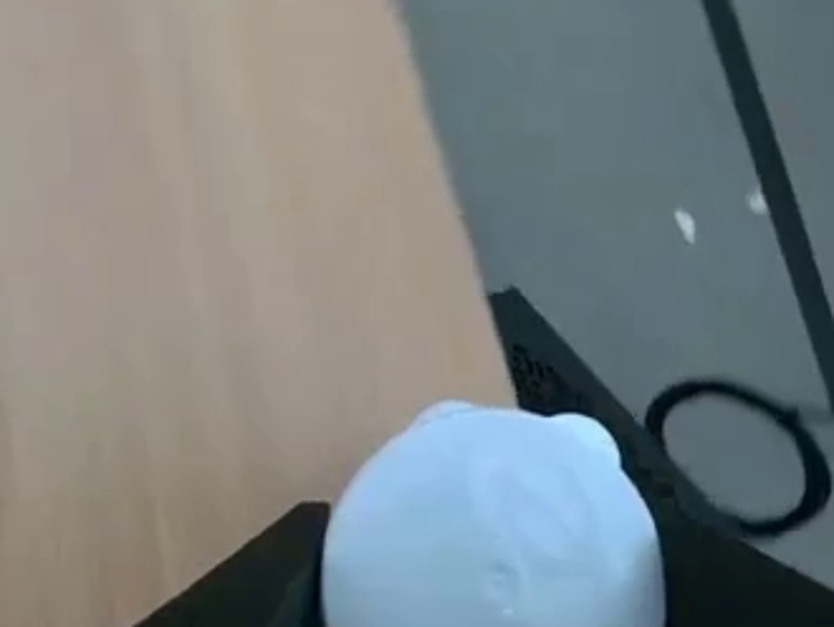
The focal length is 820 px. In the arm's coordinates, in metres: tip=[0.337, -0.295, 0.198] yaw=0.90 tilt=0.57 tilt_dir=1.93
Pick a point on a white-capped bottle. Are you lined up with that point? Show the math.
White-capped bottle: at (494, 595)
Spot straight below the gripper: (473, 532)
Error right in the image ~ -0.009 m (as if seen from straight overhead; perspective puts the point's pixel right of the landing spot)
Error up in the image ~ -0.005 m
Image right, in the arm's axes = (cos(yaw), sin(yaw)) = (cos(0.90), sin(0.90)) = (0.622, 0.783)
Image up, in the arm's axes = (-sin(yaw), cos(yaw)) = (-0.783, 0.622)
Move = error right * image right + error up * image up = -0.009 * (0.622, 0.783) + (-0.005) * (-0.783, 0.622) = (-0.002, -0.010) m
Goal = tip + move = (0.337, -0.295) + (-0.002, -0.010) = (0.335, -0.305) m
Distance to move = sqrt((-0.002)**2 + (-0.010)**2) = 0.010 m
Lined up (within 0.02 m)? 0.010 < 0.02, so yes
